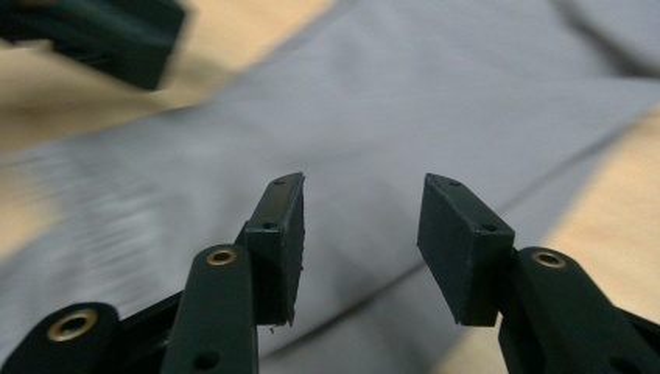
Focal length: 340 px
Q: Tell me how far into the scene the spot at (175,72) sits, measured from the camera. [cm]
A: 20.7 cm.
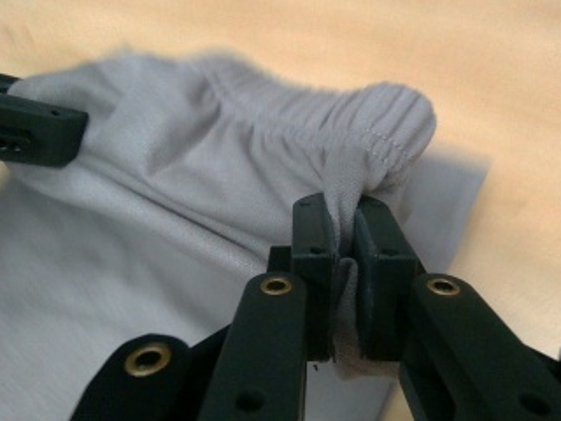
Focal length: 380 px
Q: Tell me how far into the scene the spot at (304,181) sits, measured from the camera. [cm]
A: 11.7 cm.
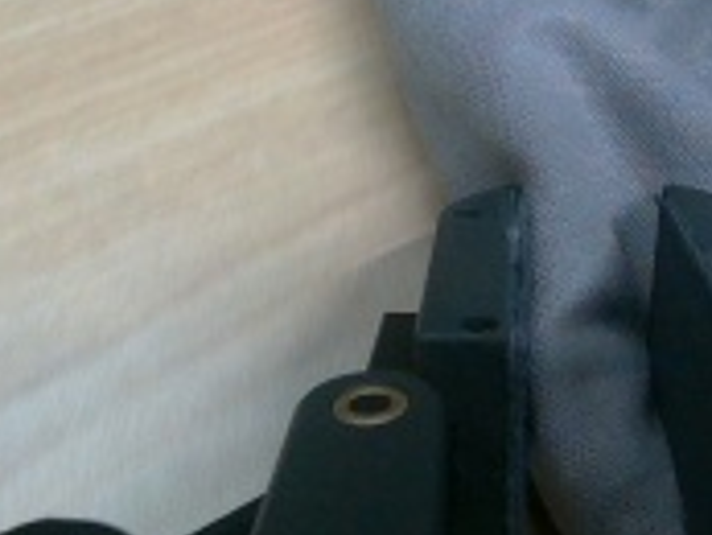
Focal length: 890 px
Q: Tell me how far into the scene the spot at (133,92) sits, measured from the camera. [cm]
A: 12.9 cm.
